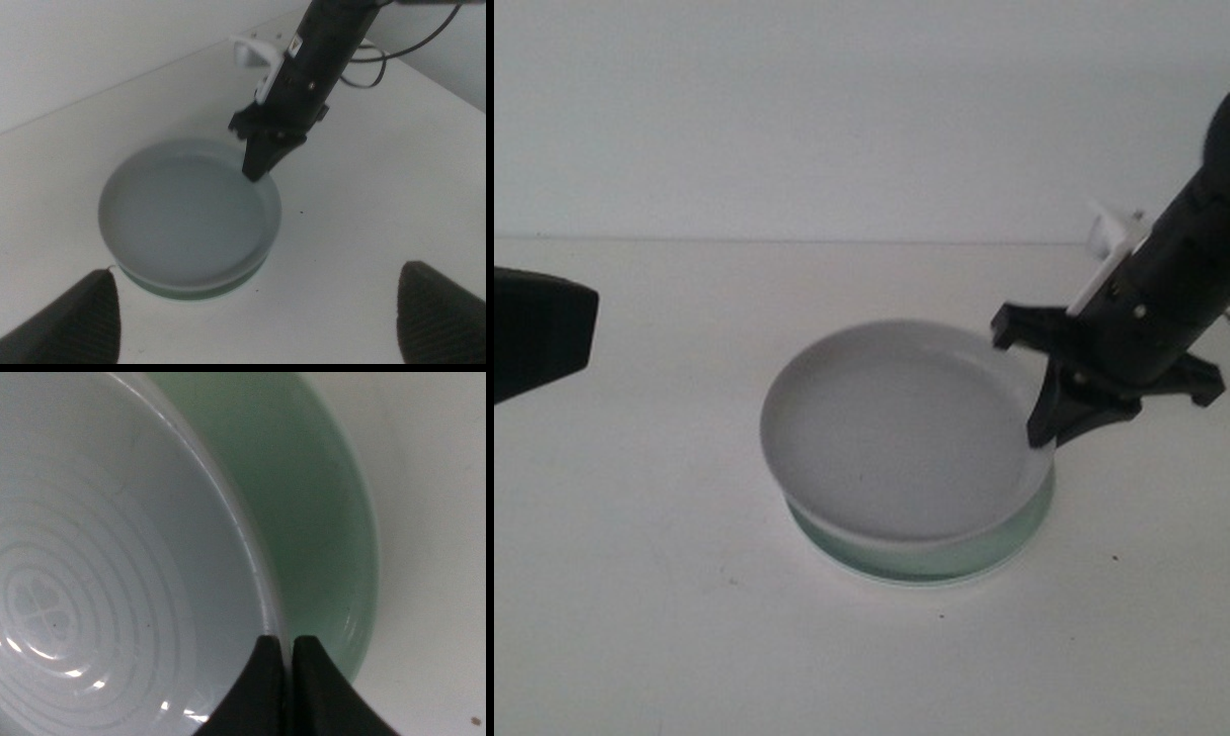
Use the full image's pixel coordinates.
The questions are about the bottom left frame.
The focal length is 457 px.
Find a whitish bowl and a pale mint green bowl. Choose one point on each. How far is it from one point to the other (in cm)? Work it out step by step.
Whitish bowl: at (69, 574), depth ≈ 15.5 cm
Pale mint green bowl: at (312, 524), depth ≈ 17.7 cm
Gap across the image ≈ 8.6 cm
Depth gap = 17.7 − 15.5 = 2.2 cm
Total distance = √(gap across the image² + depth gap²) = √(8.6² + 2.2²) = 8.9 cm
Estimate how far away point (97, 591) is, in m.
0.15
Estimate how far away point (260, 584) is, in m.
0.18
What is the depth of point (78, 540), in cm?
15.0
